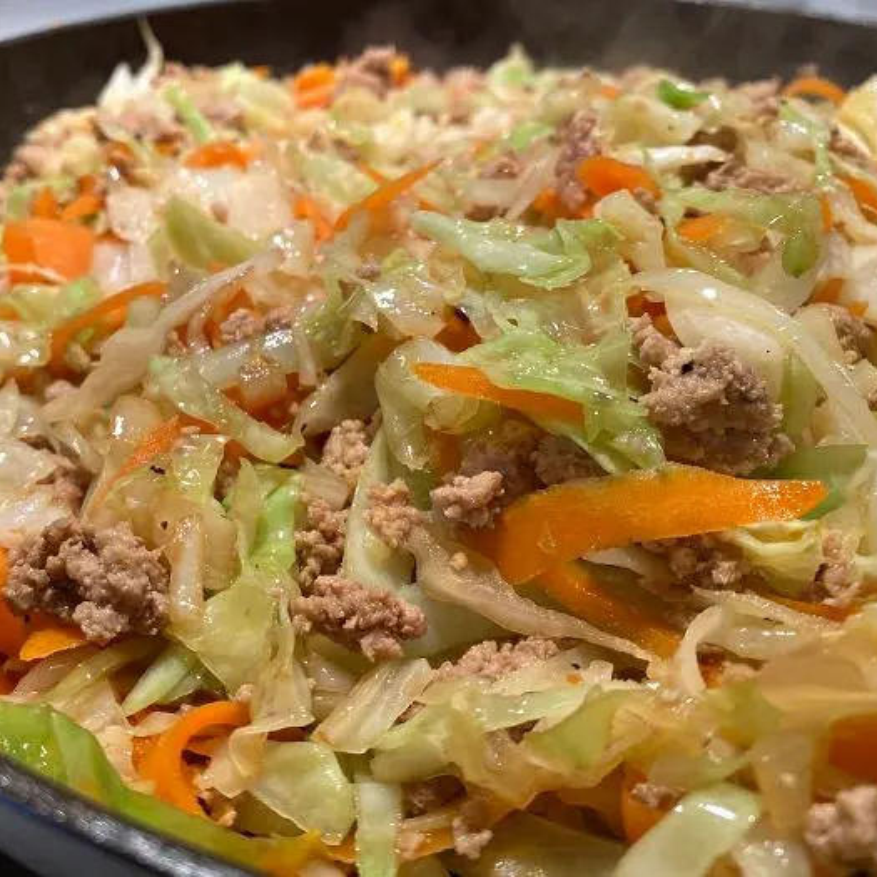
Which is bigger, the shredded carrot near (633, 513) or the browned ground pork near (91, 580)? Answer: shredded carrot
